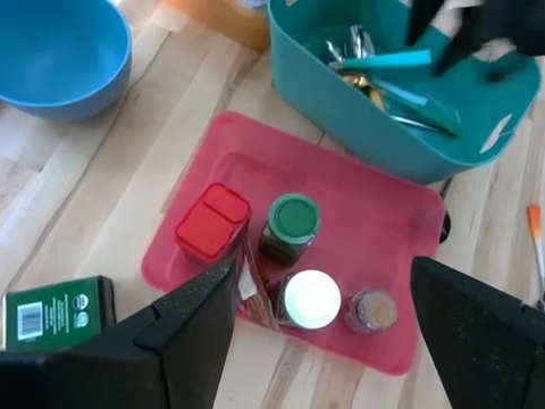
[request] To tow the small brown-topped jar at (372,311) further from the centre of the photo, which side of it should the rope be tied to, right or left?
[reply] right
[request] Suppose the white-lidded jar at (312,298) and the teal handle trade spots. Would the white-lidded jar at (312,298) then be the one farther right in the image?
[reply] yes
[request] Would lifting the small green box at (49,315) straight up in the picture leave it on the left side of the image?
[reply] yes
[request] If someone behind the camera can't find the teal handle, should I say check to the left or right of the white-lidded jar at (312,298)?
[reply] right
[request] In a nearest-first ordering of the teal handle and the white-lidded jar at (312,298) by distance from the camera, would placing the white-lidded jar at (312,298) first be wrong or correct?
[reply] correct
